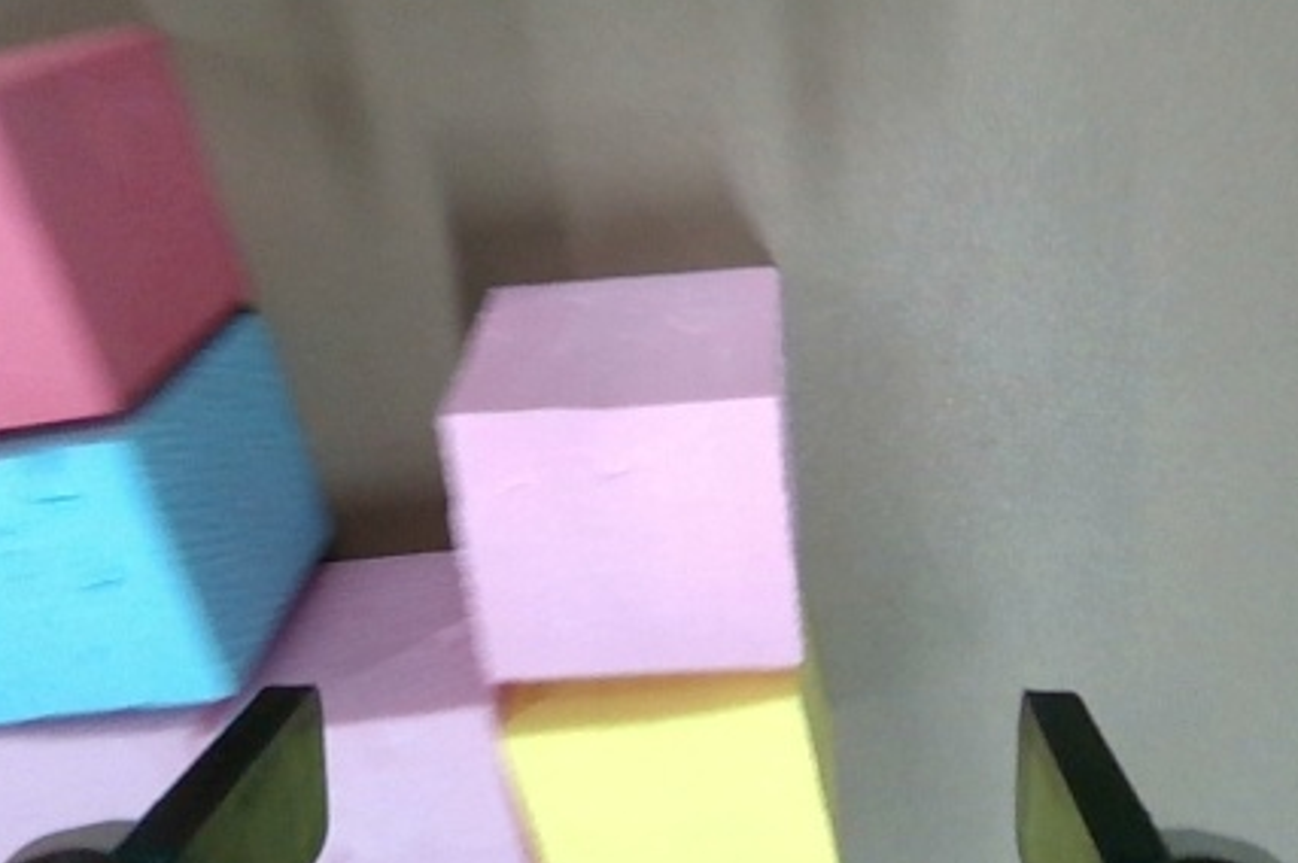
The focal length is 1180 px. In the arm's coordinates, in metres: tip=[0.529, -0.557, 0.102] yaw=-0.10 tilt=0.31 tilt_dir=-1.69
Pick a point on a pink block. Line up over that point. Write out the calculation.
Pink block: at (618, 472)
Where the gripper would land: (686, 572)
Offset right in the picture ≈ -0.011 m
Offset up in the picture ≈ 0.020 m
Picture right, in the arm's axes = (cos(yaw), sin(yaw)) = (cos(-0.10), sin(-0.10)) = (0.995, -0.100)
Picture up, in the arm's axes = (-sin(yaw), cos(yaw)) = (0.100, 0.995)
Move = offset right × picture right + offset up × picture up = -0.011 × (0.995, -0.100) + 0.020 × (0.100, 0.995) = (-0.009, 0.021) m
Target = tip + move = (0.529, -0.557) + (-0.009, 0.021) = (0.520, -0.536) m
Length of the move = √((-0.009)² + 0.021²) = 0.023 m
Already lined up (within 0.02 m)? 0.023 ≥ 0.02, so no
